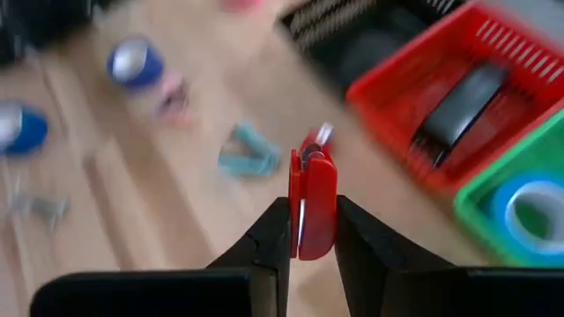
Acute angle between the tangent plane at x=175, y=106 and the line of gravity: 88°
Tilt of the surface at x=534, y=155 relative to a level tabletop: 2°
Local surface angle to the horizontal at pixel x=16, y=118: 6°
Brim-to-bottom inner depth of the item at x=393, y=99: 54 mm
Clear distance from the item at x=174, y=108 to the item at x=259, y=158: 57 mm
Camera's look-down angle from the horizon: 65°
